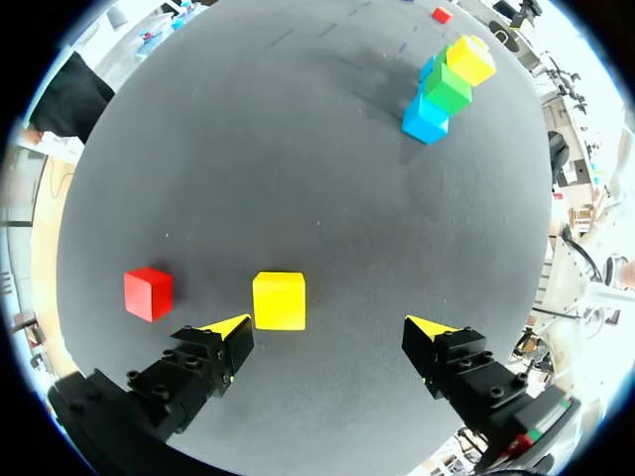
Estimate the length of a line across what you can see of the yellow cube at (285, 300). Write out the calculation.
Physical size ≈ 3.0 cm
Endpoints: (253, 300), (305, 300)
Size in the image = 305 − 253 = 52 px
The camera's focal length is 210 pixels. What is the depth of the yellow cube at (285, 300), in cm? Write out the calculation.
Distance from the camera = focal length × physical size / size in the image = 210 × 3.0 / 52 = 12.1 cm
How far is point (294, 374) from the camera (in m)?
0.15
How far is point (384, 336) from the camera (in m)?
0.16
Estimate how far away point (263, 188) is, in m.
0.14
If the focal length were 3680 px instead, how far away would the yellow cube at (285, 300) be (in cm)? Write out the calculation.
Distance from the camera = focal length × physical size / size in the image = 3680 × 3.0 / 52 = 212.3 cm
